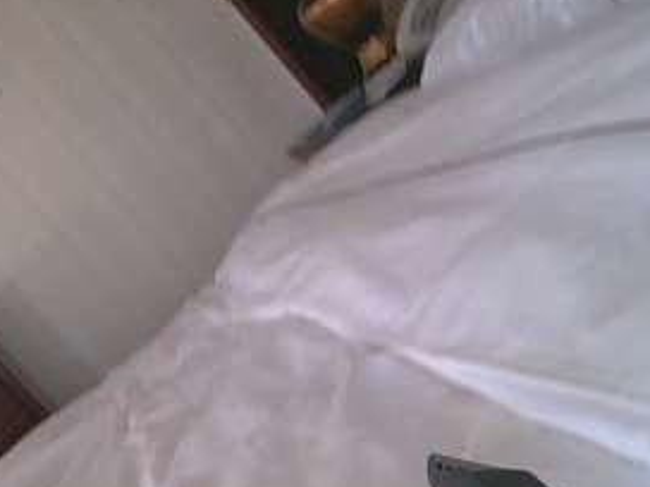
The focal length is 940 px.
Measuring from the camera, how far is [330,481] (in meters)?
0.629

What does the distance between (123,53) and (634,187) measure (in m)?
3.155

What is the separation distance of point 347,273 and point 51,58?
2.853m

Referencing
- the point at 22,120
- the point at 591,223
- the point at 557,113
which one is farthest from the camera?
the point at 22,120

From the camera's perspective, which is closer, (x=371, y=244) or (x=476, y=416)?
(x=476, y=416)

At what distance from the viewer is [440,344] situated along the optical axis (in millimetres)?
654

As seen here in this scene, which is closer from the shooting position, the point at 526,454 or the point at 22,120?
the point at 526,454

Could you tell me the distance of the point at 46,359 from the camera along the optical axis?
3.392m

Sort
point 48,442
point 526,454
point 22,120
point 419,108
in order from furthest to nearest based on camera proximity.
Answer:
point 22,120 > point 48,442 > point 419,108 > point 526,454

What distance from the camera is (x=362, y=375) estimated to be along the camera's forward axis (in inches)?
29.23

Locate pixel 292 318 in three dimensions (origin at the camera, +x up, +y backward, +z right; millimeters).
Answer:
(-78, -980, -35)

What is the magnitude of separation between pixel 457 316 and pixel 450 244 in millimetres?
83

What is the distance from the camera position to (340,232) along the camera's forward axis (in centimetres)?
93.9

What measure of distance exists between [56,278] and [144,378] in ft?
7.045

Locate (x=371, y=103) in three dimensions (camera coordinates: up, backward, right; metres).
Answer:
(0.316, -2.175, 0.100)

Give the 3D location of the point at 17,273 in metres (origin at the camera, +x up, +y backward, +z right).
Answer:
(-0.112, -3.364, -1.139)

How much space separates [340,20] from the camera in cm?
240.7

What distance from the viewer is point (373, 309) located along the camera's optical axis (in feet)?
2.564

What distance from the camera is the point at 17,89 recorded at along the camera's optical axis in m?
3.376

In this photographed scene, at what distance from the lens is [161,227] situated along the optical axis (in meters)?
3.535

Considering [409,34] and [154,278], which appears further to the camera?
[154,278]

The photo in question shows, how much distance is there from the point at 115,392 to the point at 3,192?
2130mm

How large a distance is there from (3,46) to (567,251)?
10.420ft
